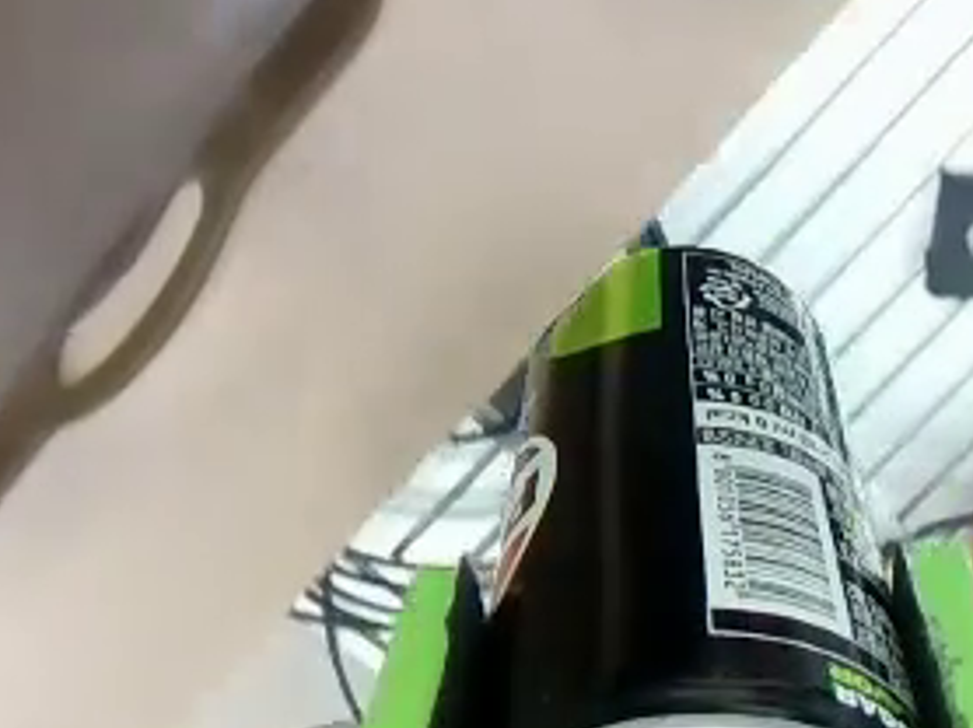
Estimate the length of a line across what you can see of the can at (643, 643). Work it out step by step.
Actual size ≈ 4.2 cm
Opposite edges: (491, 676), (885, 593)
Size in the image = √((885 - 491)² + (676 - 593)²) = 403 px
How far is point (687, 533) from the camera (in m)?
0.128
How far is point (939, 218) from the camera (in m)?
0.586
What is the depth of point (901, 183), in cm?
58.4
